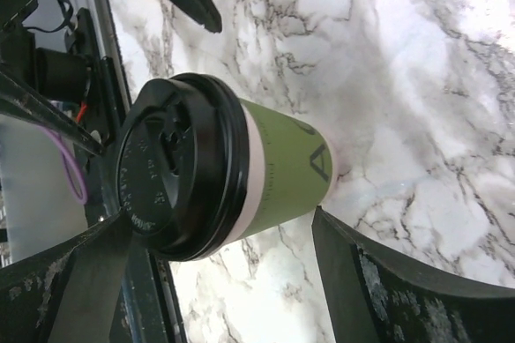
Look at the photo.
Sideways adjustment for the cup located at (x=216, y=167)? Tell me briefly.
Should be 0.1 centimeters left.
Side offset from my fingertips to the black lid? Tell me briefly.
1.5 centimeters left.
Along the direction of approach, how far does the black lid lie ahead of the tips? Tell me briefly.
Around 1.2 centimeters forward.
